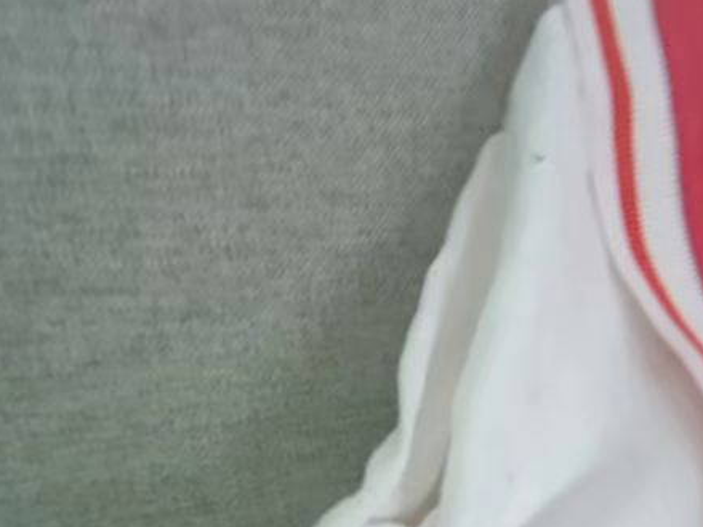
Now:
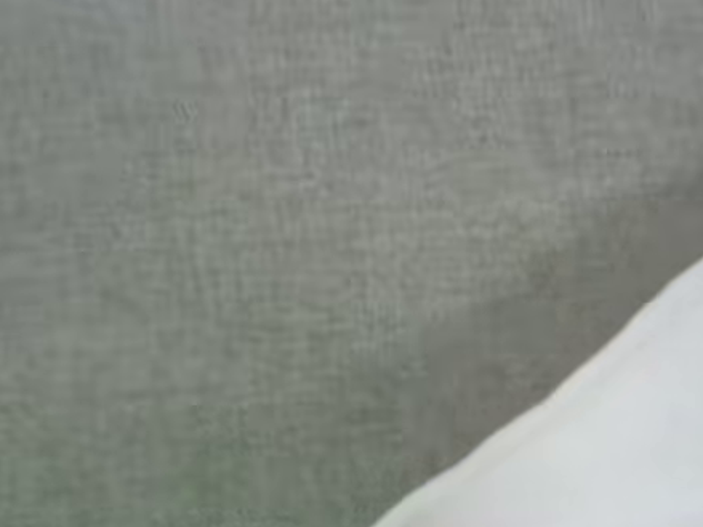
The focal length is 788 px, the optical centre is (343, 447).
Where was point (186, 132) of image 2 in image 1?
out of view
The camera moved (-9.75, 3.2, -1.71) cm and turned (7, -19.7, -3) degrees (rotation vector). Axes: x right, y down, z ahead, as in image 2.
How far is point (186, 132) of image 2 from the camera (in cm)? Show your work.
Match in image 1: out of view, so can't triangulate
Estimated depth ≈ 14.3 cm
